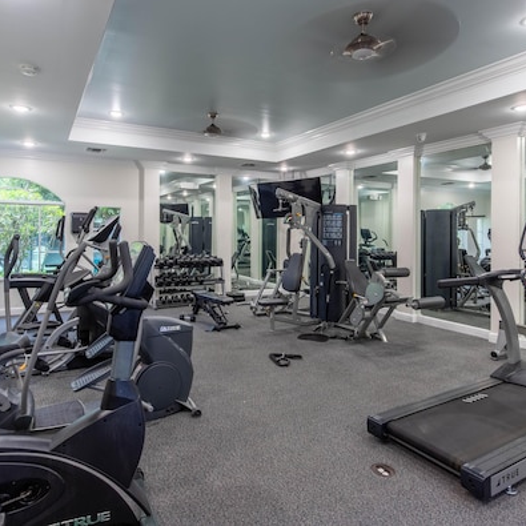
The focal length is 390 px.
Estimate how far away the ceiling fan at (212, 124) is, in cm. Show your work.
Edge pixels: (212, 111), (212, 136)
Physical size ≈ 35.3 cm
Size in pixels = 136 - 111 = 25 px
Distance = focal length × physical size / size in pixels = 390 × 35.3 / 25 = 550.7 cm
